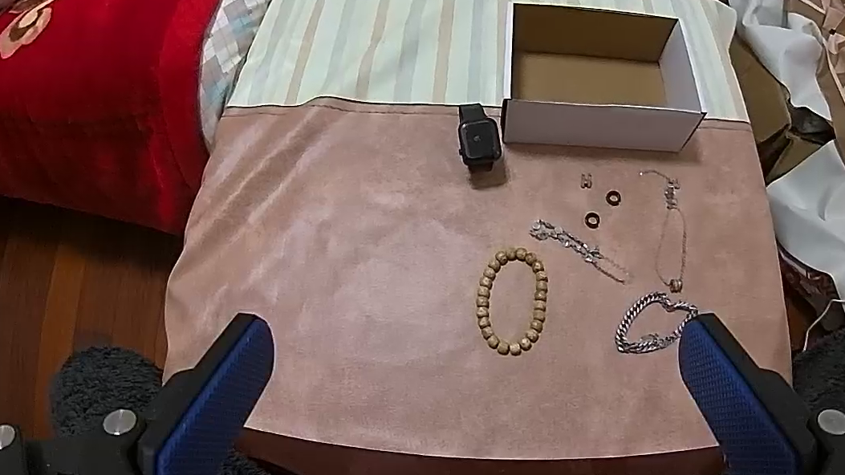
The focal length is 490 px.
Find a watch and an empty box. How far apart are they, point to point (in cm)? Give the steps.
Watch: at (478, 140), depth ~ 41.0 cm
Empty box: at (598, 127), depth ~ 42.6 cm
Gap across the image ~ 10.7 cm
Depth gap = 42.6 - 41.0 = 1.6 cm
Total distance = sqrt(gap across the image**2 + depth gap**2) = sqrt(10.7**2 + 1.6**2) = 10.8 cm
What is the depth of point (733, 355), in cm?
8.7
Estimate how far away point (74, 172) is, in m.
0.551
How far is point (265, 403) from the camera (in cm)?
34.4
